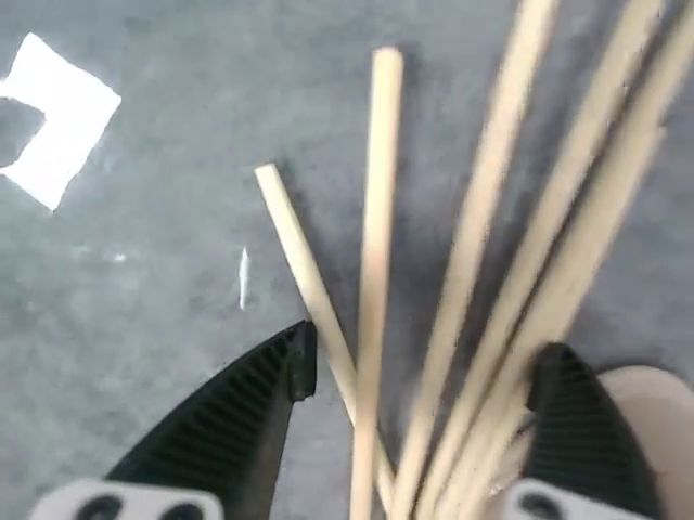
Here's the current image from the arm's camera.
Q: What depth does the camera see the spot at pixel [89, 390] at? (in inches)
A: 5.4 in
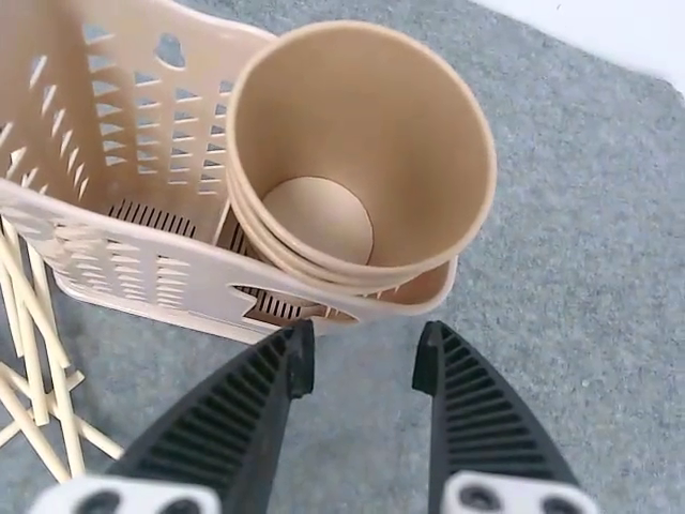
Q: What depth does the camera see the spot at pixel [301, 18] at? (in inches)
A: 13.9 in
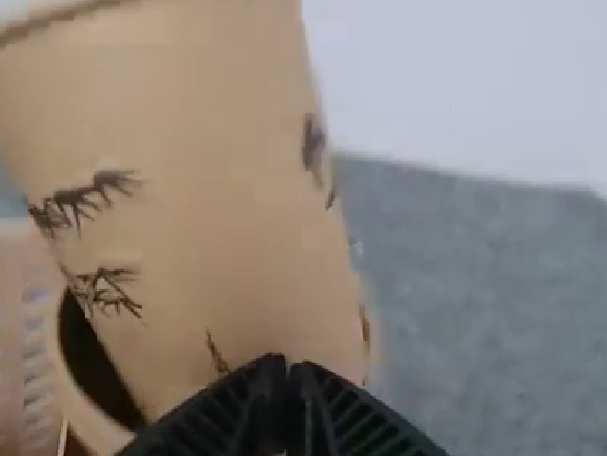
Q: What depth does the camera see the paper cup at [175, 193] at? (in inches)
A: 5.0 in
